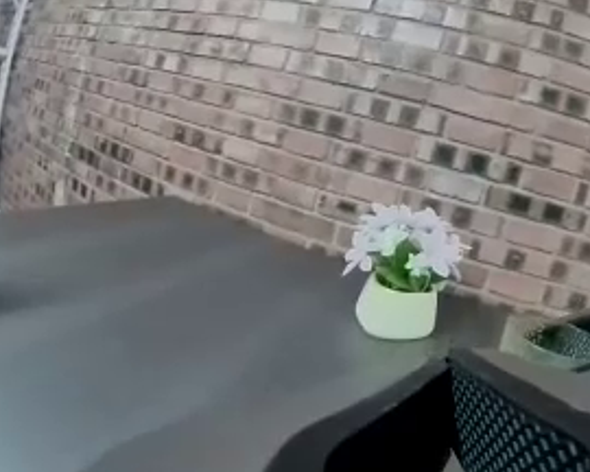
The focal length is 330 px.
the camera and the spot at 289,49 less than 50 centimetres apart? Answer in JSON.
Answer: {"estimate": false}
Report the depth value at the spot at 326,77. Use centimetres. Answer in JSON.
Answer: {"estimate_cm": 73.1}
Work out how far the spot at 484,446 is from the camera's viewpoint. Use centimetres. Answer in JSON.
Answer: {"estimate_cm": 7.5}
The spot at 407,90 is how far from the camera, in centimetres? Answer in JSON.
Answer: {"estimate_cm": 64.2}
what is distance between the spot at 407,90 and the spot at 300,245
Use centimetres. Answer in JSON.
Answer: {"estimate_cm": 43.9}
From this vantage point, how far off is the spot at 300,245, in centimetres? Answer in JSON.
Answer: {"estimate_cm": 82.9}
